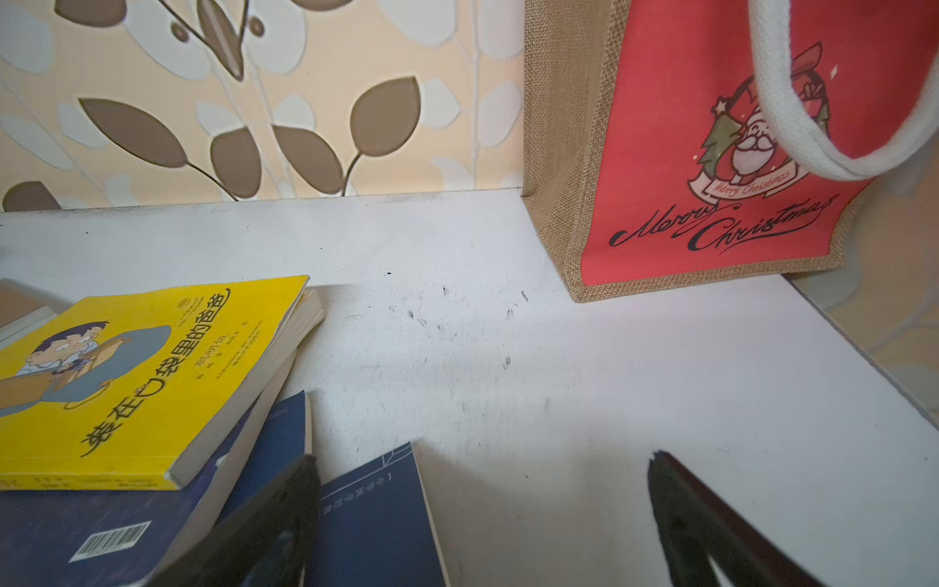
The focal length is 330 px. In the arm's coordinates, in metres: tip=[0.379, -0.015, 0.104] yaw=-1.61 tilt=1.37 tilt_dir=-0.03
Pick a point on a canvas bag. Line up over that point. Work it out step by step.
Canvas bag: at (689, 178)
Where the gripper would land: (491, 572)
Gap right in the image ~ 0.149 m
Gap up in the image ~ 0.185 m
Image right, in the arm's axes = (cos(yaw), sin(yaw)) = (cos(-1.61), sin(-1.61)) = (-0.039, -0.999)
Image up, in the arm's axes = (-sin(yaw), cos(yaw)) = (0.999, -0.039)
Move = gap right * image right + gap up * image up = 0.149 * (-0.039, -0.999) + 0.185 * (0.999, -0.039) = (0.179, -0.156) m
Goal = tip + move = (0.379, -0.015) + (0.179, -0.156) = (0.558, -0.171) m
Distance to move = sqrt(0.179**2 + (-0.156)**2) = 0.237 m
Lined up before the move (within 0.02 m)? 0.237 >= 0.02, so no
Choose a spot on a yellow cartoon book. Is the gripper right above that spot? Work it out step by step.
Yellow cartoon book: at (128, 386)
Where the gripper would land: (491, 572)
Gap right in the image ~ -0.218 m
Gap up in the image ~ 0.079 m
Image right, in the arm's axes = (cos(yaw), sin(yaw)) = (cos(-1.61), sin(-1.61)) = (-0.039, -0.999)
Image up, in the arm's axes = (-sin(yaw), cos(yaw)) = (0.999, -0.039)
Move = gap right * image right + gap up * image up = -0.218 * (-0.039, -0.999) + 0.079 * (0.999, -0.039) = (0.087, 0.215) m
Goal = tip + move = (0.379, -0.015) + (0.087, 0.215) = (0.466, 0.200) m
Distance to move = sqrt(0.087**2 + 0.215**2) = 0.232 m
Lined up (within 0.02 m)? 0.232 >= 0.02, so no
